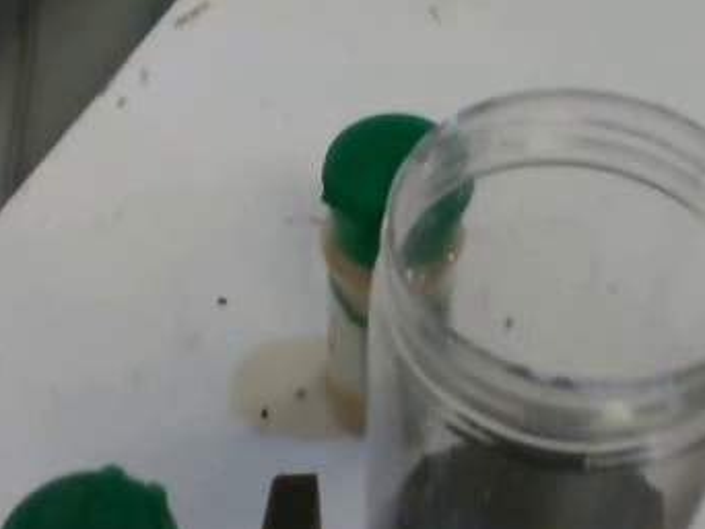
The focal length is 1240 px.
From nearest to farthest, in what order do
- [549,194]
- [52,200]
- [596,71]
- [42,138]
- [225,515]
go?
[549,194]
[225,515]
[52,200]
[596,71]
[42,138]

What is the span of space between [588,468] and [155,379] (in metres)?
0.223

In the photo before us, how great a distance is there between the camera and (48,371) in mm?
393

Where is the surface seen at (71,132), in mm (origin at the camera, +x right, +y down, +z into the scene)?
(-103, -49, 462)

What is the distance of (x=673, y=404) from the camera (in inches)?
7.29

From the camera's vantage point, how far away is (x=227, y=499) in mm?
365

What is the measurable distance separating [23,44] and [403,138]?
50.1cm

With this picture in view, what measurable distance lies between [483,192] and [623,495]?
0.055 meters

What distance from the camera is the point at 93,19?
0.828 m

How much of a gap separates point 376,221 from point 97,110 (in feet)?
0.647

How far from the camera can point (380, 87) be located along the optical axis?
0.475 metres

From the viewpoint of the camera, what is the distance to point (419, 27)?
0.496 meters

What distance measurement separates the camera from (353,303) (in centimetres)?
33.4

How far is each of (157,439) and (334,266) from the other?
8.9cm

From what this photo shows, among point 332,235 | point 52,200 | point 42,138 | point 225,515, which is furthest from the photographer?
point 42,138

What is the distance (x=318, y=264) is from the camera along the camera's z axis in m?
0.421

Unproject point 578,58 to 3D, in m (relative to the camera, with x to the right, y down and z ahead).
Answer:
(0.087, -0.080, 0.484)

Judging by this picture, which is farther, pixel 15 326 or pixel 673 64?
pixel 673 64

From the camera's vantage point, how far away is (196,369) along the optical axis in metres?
0.393

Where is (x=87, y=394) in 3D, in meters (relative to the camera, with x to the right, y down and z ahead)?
(-0.082, 0.041, 0.388)

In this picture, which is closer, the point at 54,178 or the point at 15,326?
the point at 15,326

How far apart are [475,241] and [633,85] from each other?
11.11 inches

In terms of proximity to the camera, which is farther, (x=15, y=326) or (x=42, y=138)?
(x=42, y=138)
